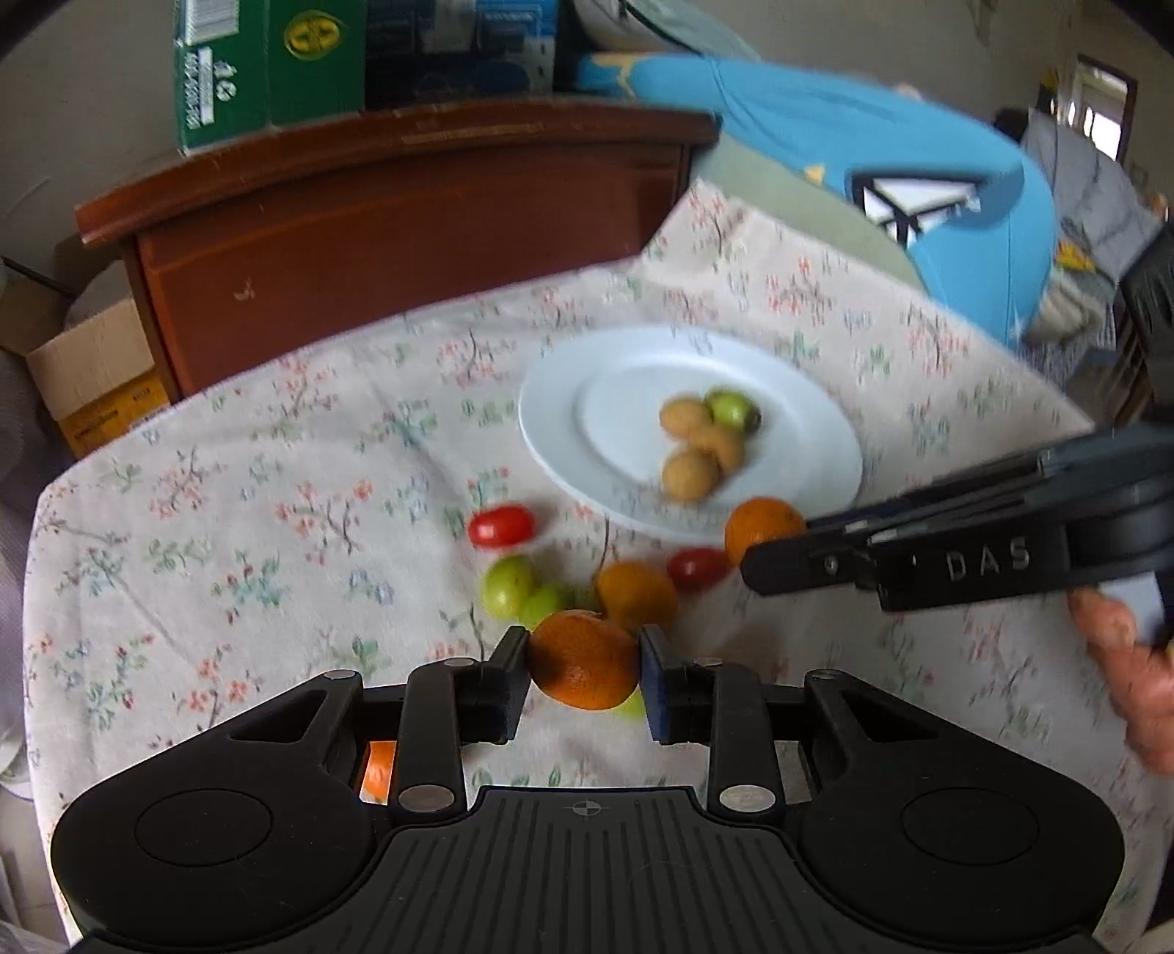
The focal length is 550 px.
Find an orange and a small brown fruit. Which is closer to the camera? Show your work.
Orange: at (580, 657), depth ~ 13.7 cm
Small brown fruit: at (690, 475), depth ~ 26.1 cm
Comparison: 13.7 < 26.1
Answer: orange
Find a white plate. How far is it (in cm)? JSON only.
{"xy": [588, 409], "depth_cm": 32.2}
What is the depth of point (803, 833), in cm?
5.1
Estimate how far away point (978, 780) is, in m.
0.052
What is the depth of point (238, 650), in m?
0.197
